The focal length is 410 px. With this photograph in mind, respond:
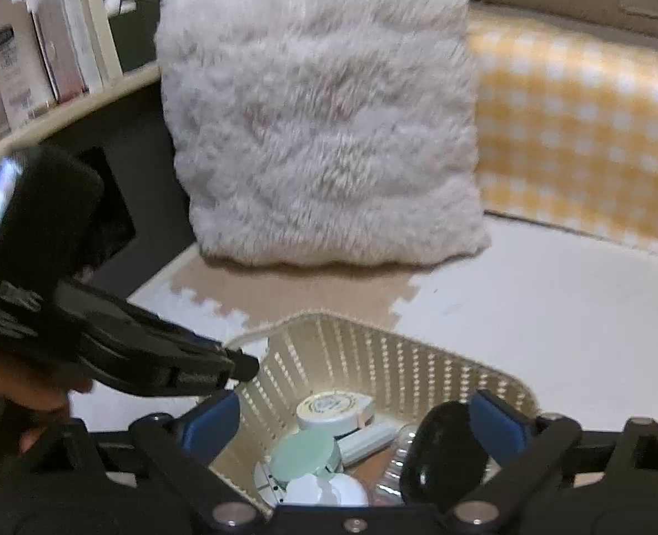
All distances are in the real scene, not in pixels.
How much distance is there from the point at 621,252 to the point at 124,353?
0.51 meters

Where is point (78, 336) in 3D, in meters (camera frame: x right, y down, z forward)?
(-0.097, 0.025, 0.136)

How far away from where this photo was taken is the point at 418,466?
216mm

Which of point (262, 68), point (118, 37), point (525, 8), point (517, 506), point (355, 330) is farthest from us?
point (525, 8)

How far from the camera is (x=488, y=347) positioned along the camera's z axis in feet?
1.15

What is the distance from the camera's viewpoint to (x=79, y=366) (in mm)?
140

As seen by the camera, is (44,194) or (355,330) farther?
(355,330)

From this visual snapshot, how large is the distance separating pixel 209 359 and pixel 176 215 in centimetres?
40.7

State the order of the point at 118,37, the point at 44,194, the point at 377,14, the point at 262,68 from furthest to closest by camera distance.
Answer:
the point at 118,37 → the point at 262,68 → the point at 377,14 → the point at 44,194

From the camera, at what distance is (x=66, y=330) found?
132mm

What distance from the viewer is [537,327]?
1.165 feet

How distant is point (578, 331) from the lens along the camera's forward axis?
339mm

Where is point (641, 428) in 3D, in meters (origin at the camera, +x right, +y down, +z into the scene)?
(0.070, 0.036, 0.069)

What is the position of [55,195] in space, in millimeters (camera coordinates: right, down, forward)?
(-92, -25, 115)

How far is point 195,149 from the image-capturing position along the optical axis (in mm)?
442

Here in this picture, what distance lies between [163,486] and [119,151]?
1.584 ft

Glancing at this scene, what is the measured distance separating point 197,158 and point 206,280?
0.507 feet

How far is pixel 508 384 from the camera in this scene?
21.5 cm

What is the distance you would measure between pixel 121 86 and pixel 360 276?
356mm

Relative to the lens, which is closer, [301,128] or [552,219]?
[301,128]

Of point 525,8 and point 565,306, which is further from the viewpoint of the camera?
point 525,8

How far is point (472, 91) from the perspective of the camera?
1.228ft

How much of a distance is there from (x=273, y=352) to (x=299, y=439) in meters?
0.07
